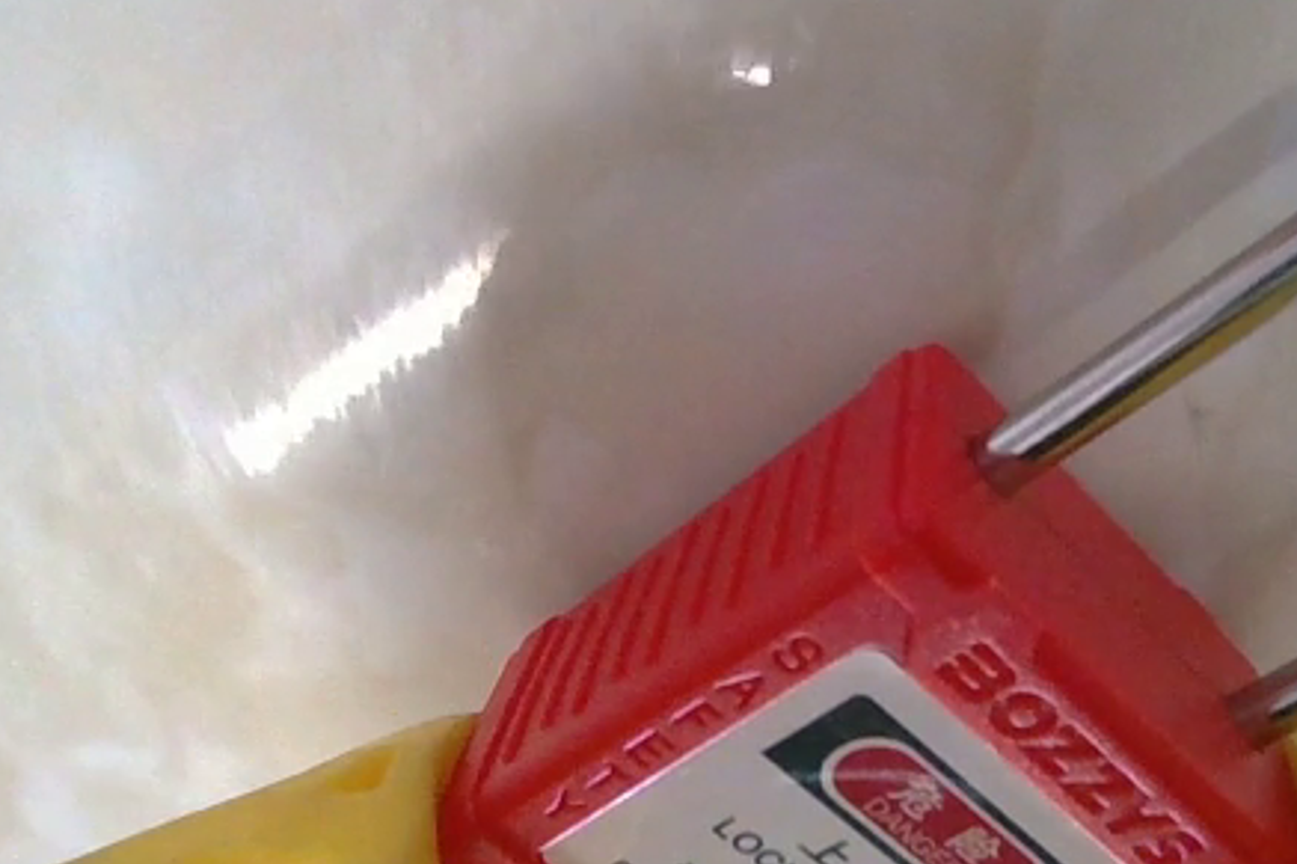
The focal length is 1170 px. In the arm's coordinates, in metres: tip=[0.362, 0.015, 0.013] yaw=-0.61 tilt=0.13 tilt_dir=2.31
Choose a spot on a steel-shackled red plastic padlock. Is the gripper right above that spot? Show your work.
Steel-shackled red plastic padlock: at (894, 764)
Where the gripper would land: (833, 789)
Gap right in the picture ≈ 0.005 m
Gap up in the picture ≈ 0.019 m
Picture right, in the arm's axes = (cos(yaw), sin(yaw)) = (cos(-0.61), sin(-0.61)) = (0.820, -0.573)
Picture up, in the arm's axes = (-sin(yaw), cos(yaw)) = (0.573, 0.820)
Move = gap right × picture right + gap up × picture up = 0.005 × (0.820, -0.573) + 0.019 × (0.573, 0.820) = (0.015, 0.013) m
Goal = tip + move = (0.362, 0.015) + (0.015, 0.013) = (0.377, 0.028) m
Distance to move = √(0.015² + 0.013²) = 0.01985 m
Lined up (within 0.02 m)? 0.01985 < 0.02, so yes
